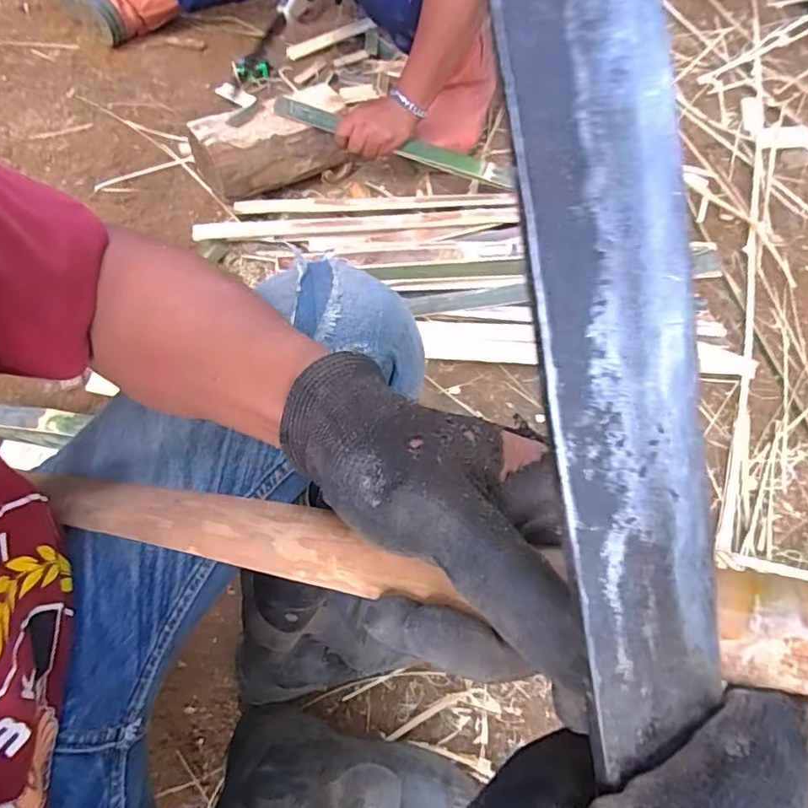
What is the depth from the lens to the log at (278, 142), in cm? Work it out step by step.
Edges: (191, 150), (345, 106)
Actual size parallel to the image plane ≈ 28.3 cm
Apparent size = √((345 − 191)² + (150 − 106)²) = 160 px
Focal length ≈ 550 px
Distance from the camera = focal length × actual size ÷ apparent size = 550 × 28.3 ÷ 160 = 97.3 cm
